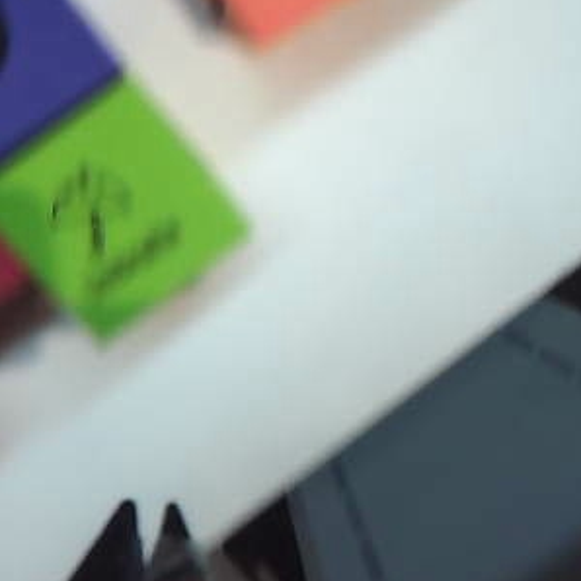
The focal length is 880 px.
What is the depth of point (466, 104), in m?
0.28
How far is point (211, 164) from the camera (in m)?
0.27
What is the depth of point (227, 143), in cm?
26.6
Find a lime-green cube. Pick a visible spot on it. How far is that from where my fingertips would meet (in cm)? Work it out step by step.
Where the fingertips would meet: at (146, 538), depth ~ 9.5 cm
Lime-green cube: at (110, 209), depth ~ 21.4 cm
Ahead = object depth - fingertip depth = 21.4 - 9.5 = 11.9 cm
Right of the fingertips ~ -2.1 cm
Down from the fingertips ~ -3.2 cm
Total distance = sqrt(ahead**2 + right**2 + down**2) = sqrt(11.9**2 + (-2.1)**2 + (-3.2)**2) = 12.5 cm
